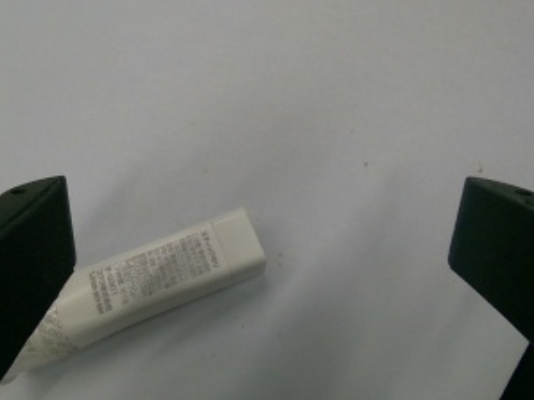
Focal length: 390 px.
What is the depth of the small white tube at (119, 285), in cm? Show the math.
Actual span ≈ 2.0 cm
Opposite edges: (109, 261), (135, 322)
Span in pixels = √((135 − 109)² + (322 − 261)²) = 66 px
Distance = focal length × actual span / span in pixels = 390 × 2.0 / 66 = 11.8 cm
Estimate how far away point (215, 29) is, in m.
0.181
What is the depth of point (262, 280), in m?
0.137
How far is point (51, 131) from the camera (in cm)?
16.6
